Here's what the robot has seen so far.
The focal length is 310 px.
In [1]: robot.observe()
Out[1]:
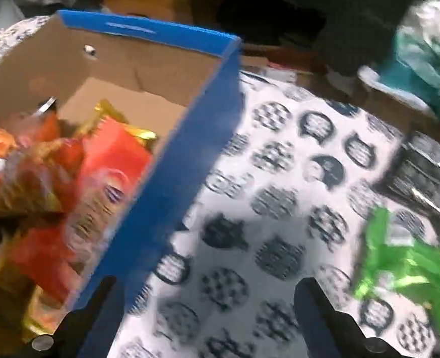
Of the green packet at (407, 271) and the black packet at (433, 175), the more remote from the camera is the black packet.
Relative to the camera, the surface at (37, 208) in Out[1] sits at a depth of 20.5cm.
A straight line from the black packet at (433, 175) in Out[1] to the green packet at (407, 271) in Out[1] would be 9.8cm long.
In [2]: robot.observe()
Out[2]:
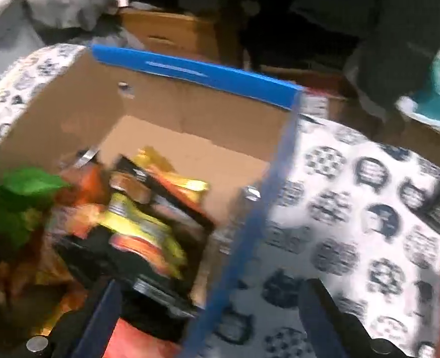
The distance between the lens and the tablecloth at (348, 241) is 24.7cm.
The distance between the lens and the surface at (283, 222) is 27.9cm.
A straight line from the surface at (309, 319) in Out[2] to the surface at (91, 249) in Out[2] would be 11.0cm long.
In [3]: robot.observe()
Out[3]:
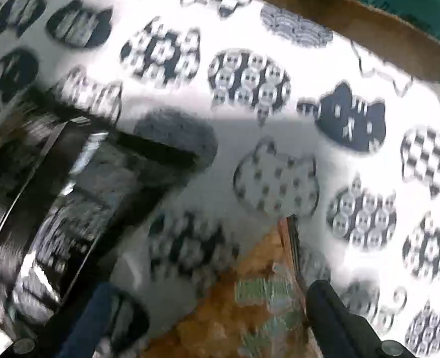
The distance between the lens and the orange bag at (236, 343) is 9.5cm.
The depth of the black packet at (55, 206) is 9.9cm.
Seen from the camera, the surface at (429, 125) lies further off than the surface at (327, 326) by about 5.5cm.
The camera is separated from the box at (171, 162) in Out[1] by 19.5cm.
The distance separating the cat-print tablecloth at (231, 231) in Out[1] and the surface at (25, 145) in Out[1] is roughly 20.5cm.
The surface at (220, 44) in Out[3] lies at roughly 14.7cm from the camera.
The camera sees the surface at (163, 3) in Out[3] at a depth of 14.7cm.
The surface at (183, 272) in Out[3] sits 13.5cm from the camera.
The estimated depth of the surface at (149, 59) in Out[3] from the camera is 14.6cm.
